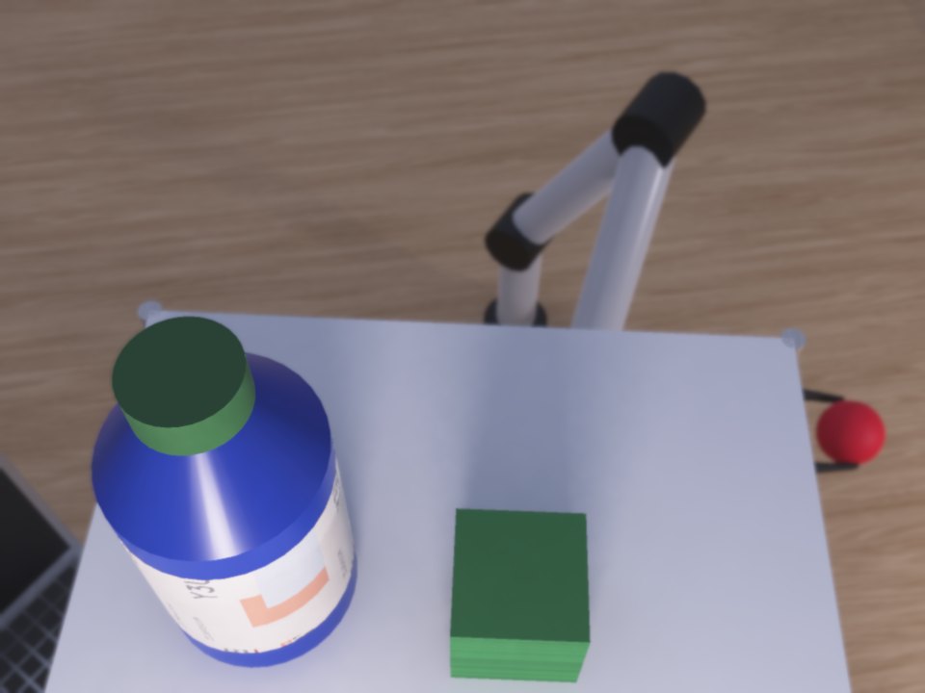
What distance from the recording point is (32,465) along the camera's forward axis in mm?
1030

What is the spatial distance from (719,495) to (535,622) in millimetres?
97

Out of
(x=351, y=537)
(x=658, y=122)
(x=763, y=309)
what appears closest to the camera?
(x=351, y=537)

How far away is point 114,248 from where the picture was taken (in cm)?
119.0

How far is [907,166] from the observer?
127.3 cm

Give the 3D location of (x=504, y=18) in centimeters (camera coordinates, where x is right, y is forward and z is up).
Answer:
(5.9, 142.8, 46.2)

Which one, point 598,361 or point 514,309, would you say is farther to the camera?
point 514,309

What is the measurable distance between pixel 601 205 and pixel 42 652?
77.5 centimetres

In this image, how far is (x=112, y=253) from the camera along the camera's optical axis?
1.186 m

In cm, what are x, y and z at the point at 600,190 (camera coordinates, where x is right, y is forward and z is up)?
(11.6, 84.9, 13.1)

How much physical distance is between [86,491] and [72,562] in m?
0.081

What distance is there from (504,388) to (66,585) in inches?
28.40

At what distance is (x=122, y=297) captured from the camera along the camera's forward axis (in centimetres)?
115.0

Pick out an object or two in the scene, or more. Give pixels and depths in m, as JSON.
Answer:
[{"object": "bottle", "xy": [226, 493], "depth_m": 0.239}]

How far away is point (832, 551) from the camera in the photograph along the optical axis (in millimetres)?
983

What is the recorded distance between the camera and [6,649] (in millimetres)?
913

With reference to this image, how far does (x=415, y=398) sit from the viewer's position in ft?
1.210

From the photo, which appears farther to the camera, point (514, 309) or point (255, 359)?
point (514, 309)
